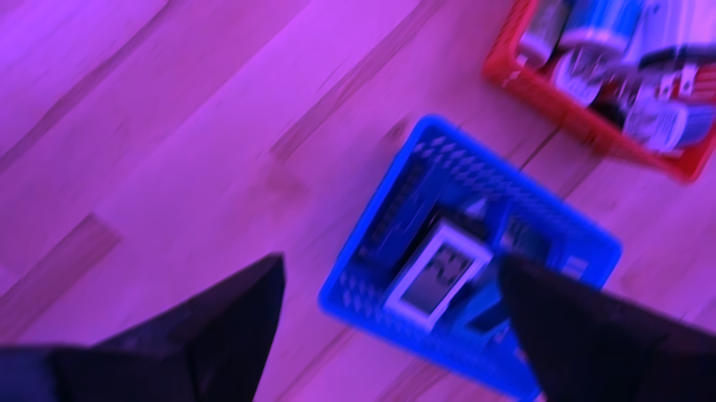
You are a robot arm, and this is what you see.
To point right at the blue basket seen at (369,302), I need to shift 0.5 centimeters left and 7.2 centimeters down.
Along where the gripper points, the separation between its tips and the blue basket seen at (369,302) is 8.6 centimeters.
